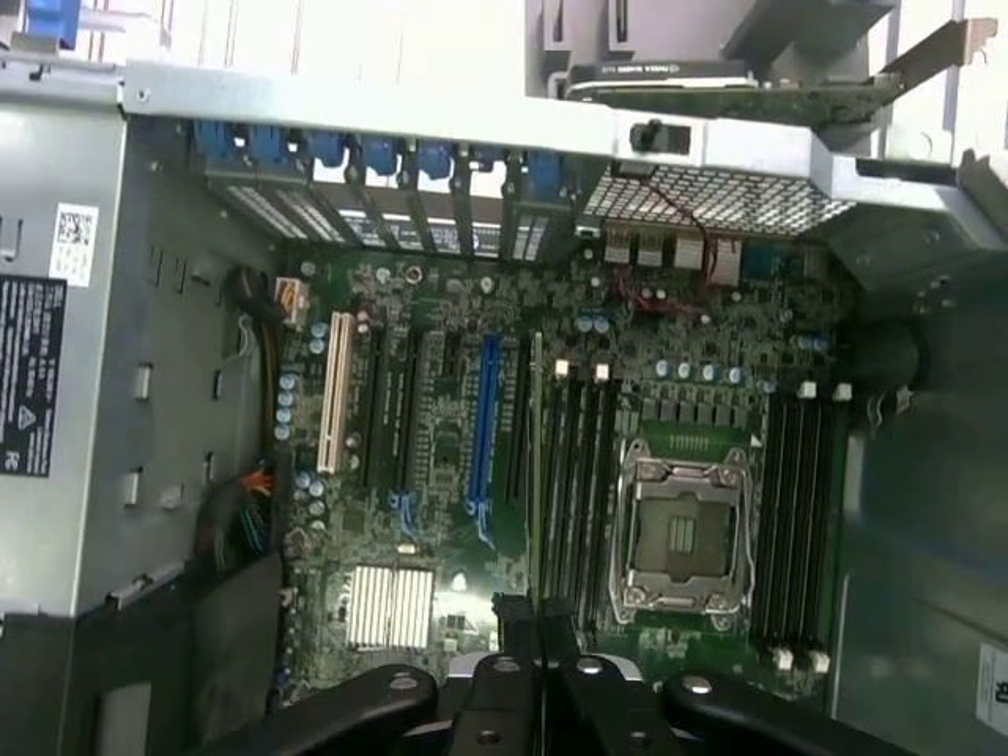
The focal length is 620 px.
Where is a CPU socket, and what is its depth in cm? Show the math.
Location: (681, 552)
Opposite edges: (678, 611), (686, 462)
Span in the image = sqrt((686 - 678)^2 + (611 - 462)^2) = 149 px
True span ≈ 8.3 cm
Distance from the camera = focal length * true span / span in the image = 620 * 8.3 / 149 = 34.5 cm
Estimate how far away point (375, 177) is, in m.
0.24
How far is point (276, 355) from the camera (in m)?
0.34
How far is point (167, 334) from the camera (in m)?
0.24
